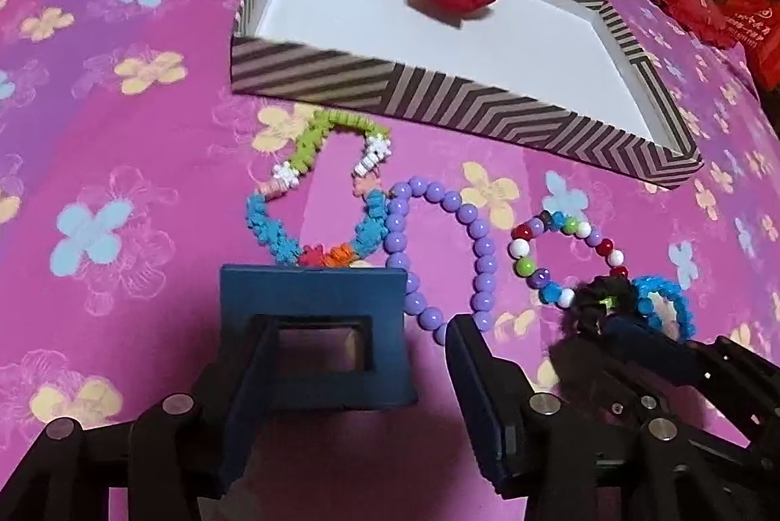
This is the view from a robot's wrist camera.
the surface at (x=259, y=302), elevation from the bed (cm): 2.7
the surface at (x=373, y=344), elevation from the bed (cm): 2.4
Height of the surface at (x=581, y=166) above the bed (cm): 0.0
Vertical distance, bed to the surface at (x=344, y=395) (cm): 2.0
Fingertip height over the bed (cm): 3.0
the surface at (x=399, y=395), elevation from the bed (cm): 2.2
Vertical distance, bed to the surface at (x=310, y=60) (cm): 3.2
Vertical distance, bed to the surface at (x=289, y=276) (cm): 3.2
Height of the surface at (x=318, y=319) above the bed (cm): 2.5
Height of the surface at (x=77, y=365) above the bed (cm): 0.0
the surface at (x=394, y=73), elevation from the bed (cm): 3.3
